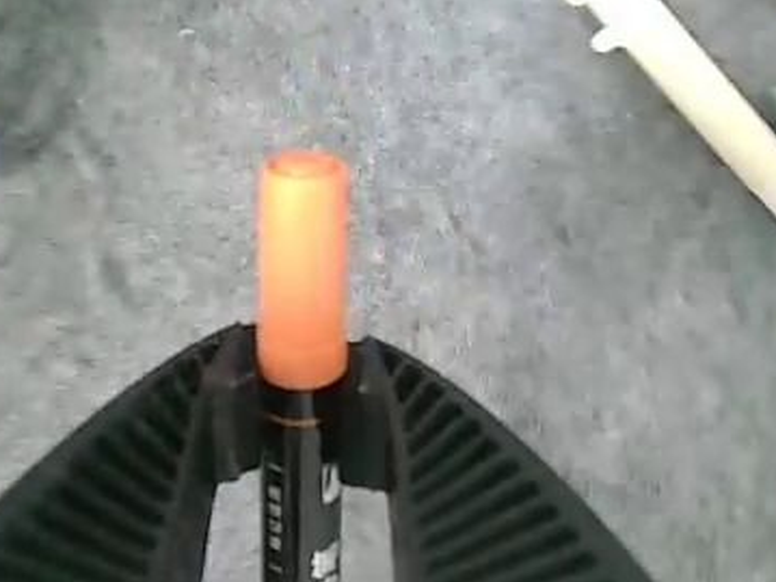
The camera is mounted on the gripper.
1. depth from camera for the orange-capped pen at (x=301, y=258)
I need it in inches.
~4.7in
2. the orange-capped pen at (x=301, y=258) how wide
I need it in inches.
~0.5in
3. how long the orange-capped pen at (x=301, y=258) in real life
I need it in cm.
~3.1cm
